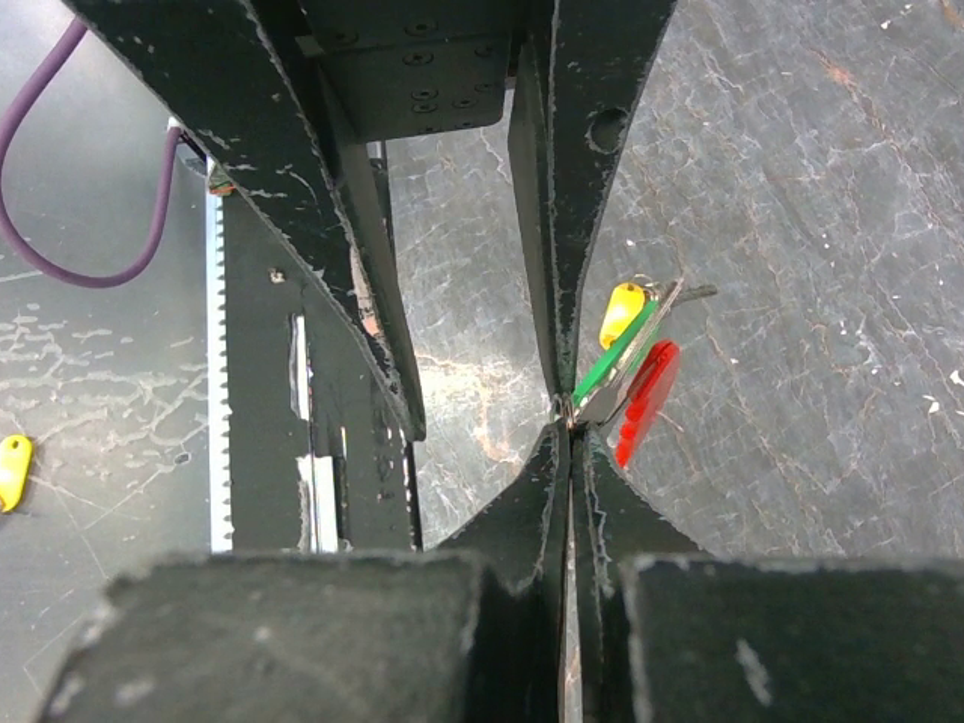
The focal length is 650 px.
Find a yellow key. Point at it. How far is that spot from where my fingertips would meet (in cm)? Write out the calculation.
Where the fingertips would meet: pixel (572, 437), depth ≈ 15.0 cm
Yellow key: pixel (12, 458), depth ≈ 41.5 cm
Forward = object depth − fingertip depth = 41.5 − 15.0 = 26.5 cm
Right of the fingertips ≈ -36.3 cm
Down from the fingertips ≈ 4.4 cm
Total distance = √(forward² + right² + down²) = √(26.5² + (-36.3)² + 4.4²) = 45.2 cm
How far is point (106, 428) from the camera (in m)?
0.422
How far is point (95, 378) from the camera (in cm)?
43.1
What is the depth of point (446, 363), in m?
0.428
